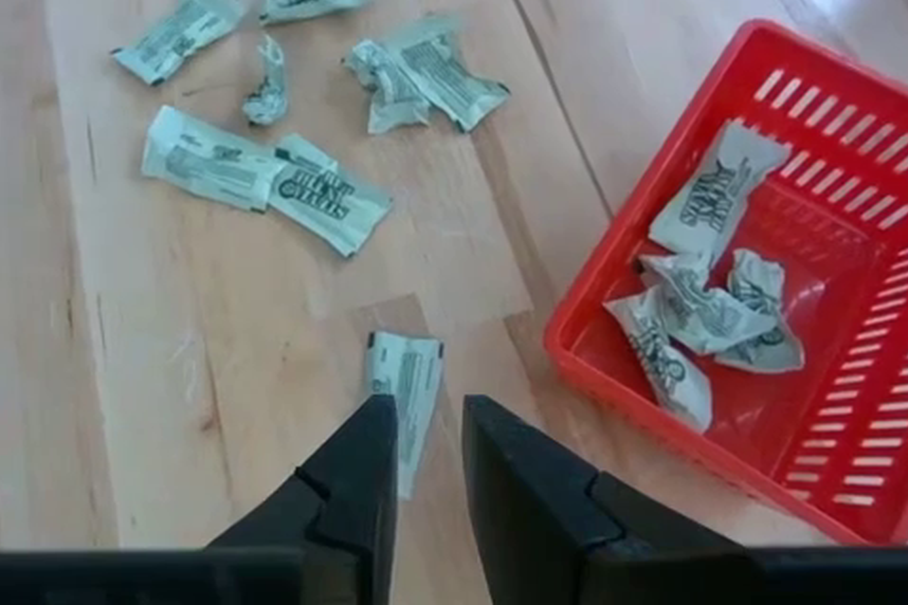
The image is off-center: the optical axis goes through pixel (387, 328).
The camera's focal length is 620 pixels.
Q: What translation, in cm, carries the fingertip point onto the single flat packet? Express it along the camera axes: x right, y up, z backward.
A: (-0.4, -0.3, -13.0)
